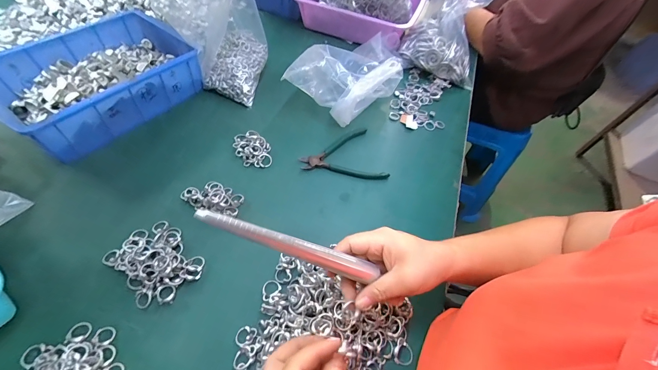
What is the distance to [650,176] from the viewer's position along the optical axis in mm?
1071

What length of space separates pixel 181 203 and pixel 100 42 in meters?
0.398

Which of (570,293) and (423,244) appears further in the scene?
(423,244)

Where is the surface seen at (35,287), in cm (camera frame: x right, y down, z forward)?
(-35.2, 12.3, 34.0)

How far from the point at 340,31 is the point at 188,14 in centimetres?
38.0

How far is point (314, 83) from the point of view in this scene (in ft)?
1.682

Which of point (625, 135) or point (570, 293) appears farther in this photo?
point (625, 135)

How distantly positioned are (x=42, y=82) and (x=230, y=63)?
30.3cm

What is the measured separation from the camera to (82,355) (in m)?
0.296

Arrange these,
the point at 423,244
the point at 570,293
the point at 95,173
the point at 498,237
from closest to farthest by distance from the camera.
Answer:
the point at 570,293 → the point at 423,244 → the point at 498,237 → the point at 95,173

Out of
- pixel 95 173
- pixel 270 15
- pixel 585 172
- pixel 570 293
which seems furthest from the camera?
pixel 585 172

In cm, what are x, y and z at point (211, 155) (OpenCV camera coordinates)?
(-20.7, -5.3, 50.2)

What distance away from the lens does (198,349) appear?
0.320 m

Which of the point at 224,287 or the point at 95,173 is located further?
the point at 95,173

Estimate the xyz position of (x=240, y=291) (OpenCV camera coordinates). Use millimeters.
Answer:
(-114, 136, 365)

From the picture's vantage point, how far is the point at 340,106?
50.5 centimetres

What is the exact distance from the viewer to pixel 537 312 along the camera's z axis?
21.3cm

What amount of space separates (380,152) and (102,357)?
0.466 m

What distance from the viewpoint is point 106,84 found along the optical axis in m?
0.466

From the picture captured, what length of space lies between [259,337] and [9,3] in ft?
3.140

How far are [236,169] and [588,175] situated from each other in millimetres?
1592

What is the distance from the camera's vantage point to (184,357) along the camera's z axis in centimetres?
31.4

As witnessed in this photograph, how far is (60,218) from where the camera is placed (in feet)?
1.278
